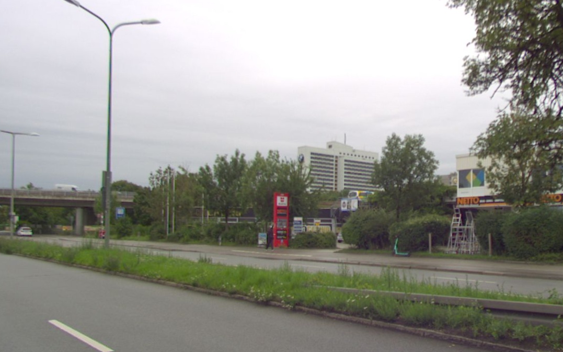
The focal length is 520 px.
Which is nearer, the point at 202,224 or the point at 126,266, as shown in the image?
the point at 126,266

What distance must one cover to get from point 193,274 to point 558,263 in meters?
17.1

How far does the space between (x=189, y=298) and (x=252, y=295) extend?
158cm

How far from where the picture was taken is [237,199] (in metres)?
48.0

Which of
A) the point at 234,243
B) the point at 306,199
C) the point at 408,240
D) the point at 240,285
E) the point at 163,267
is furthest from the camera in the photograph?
the point at 234,243

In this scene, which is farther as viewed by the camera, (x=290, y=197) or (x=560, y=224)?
(x=290, y=197)

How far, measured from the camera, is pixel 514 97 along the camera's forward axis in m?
6.52

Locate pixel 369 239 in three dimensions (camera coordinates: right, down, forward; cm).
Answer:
(579, 405, 3365)

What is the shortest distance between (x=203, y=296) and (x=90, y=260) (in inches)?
399

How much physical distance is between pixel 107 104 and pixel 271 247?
23449 mm

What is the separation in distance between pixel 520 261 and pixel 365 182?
39.7 feet

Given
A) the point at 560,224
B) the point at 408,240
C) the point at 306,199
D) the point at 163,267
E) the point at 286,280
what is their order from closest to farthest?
the point at 286,280
the point at 163,267
the point at 560,224
the point at 408,240
the point at 306,199

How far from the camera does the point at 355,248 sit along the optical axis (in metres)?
35.2

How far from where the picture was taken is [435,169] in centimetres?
3232

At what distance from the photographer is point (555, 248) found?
2273cm

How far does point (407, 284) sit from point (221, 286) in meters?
4.33

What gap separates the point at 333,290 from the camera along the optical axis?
8382 millimetres

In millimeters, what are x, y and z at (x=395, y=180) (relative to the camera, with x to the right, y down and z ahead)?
(7607, 299, 34240)

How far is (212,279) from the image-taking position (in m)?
11.8

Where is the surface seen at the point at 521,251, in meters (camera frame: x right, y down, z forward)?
(11.48, 3.47, 23.55)

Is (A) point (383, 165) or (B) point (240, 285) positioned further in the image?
(A) point (383, 165)

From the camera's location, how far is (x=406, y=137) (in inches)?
1322

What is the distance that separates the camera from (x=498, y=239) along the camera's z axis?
25.6 m
